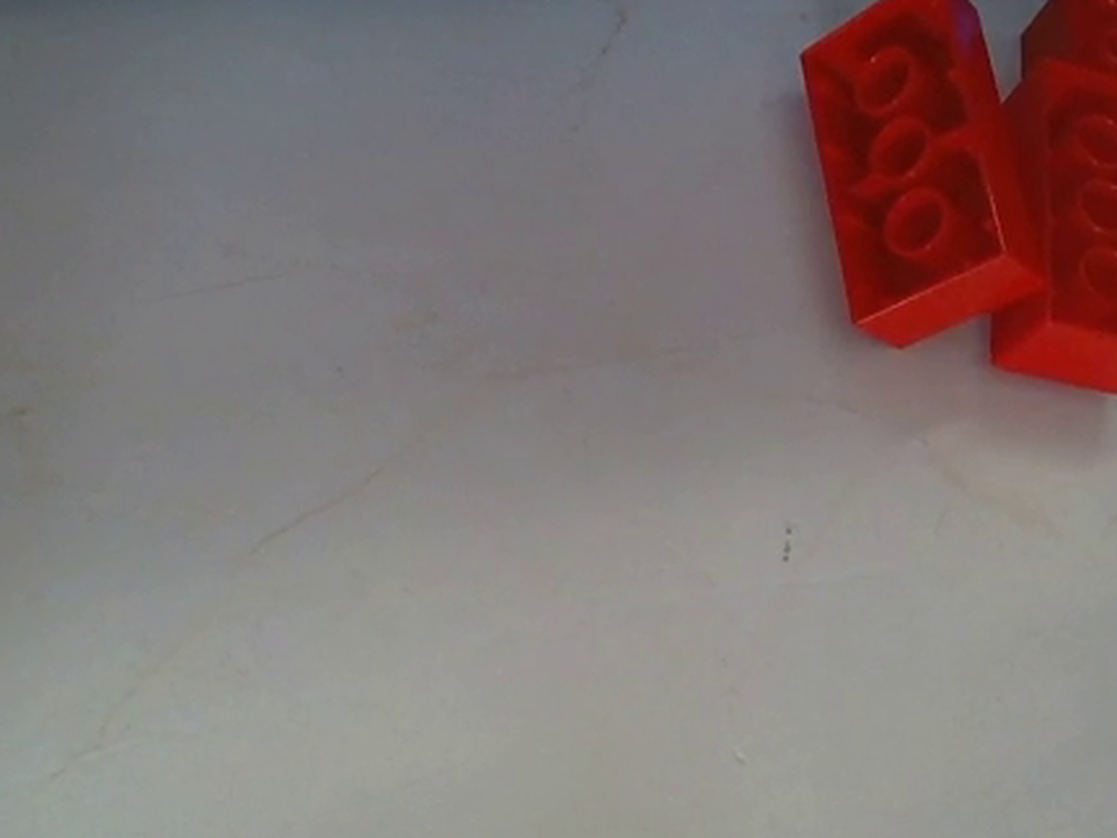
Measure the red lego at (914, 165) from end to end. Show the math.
Real size ≈ 6.6 cm
Endpoints: (874, 5), (955, 324)
Size in the image = sqrt((955 - 874)^2 + (324 - 5)^2) = 329 px
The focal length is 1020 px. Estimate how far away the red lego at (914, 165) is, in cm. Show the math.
Depth = focal length * real size / size in the image = 1020 * 6.6 / 329 = 20.5 cm
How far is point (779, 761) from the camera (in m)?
0.180
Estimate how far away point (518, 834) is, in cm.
16.7
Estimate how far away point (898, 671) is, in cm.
19.0
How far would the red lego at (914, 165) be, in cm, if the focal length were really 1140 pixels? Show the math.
Depth = focal length * real size / size in the image = 1140 * 6.6 / 329 = 22.9 cm
